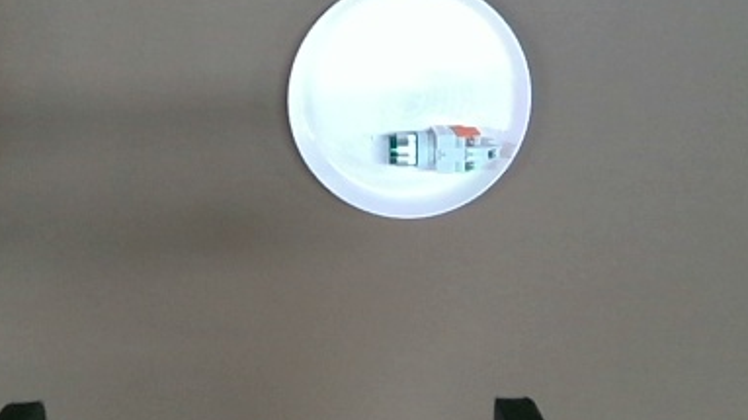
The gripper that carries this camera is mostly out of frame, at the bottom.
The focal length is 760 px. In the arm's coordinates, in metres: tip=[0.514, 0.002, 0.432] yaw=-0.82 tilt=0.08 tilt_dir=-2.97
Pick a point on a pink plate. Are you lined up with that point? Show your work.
Pink plate: pixel (409, 55)
Spot straight below the gripper: (326, 110)
Offset right in the picture ≈ 0.064 m
Offset up in the picture ≈ 0.042 m
Picture right, in the arm's axes = (cos(yaw), sin(yaw)) = (cos(-0.82), sin(-0.82)) = (0.682, -0.731)
Picture up, in the arm's axes = (-sin(yaw), cos(yaw)) = (0.731, 0.682)
Move = offset right * picture right + offset up * picture up = 0.064 * (0.682, -0.731) + 0.042 * (0.731, 0.682) = (0.074, -0.018) m
Goal = tip + move = (0.514, 0.002) + (0.074, -0.018) = (0.588, -0.016) m
Distance to move = sqrt(0.074^2 + (-0.018)^2) = 0.076 m
Lined up (within 0.02 m)? 0.076 >= 0.02, so no
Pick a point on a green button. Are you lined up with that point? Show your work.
Green button: pixel (438, 149)
Spot straight below the gripper: (326, 110)
Offset right in the picture ≈ 0.084 m
Offset up in the picture ≈ -0.025 m
Picture right, in the arm's axes = (cos(yaw), sin(yaw)) = (cos(-0.82), sin(-0.82)) = (0.682, -0.731)
Picture up, in the arm's axes = (-sin(yaw), cos(yaw)) = (0.731, 0.682)
Move = offset right * picture right + offset up * picture up = 0.084 * (0.682, -0.731) + (-0.025) * (0.731, 0.682) = (0.039, -0.078) m
Goal = tip + move = (0.514, 0.002) + (0.039, -0.078) = (0.553, -0.076) m
Distance to move = sqrt(0.039^2 + (-0.078)^2) = 0.087 m
Lined up (within 0.02 m)? 0.087 >= 0.02, so no
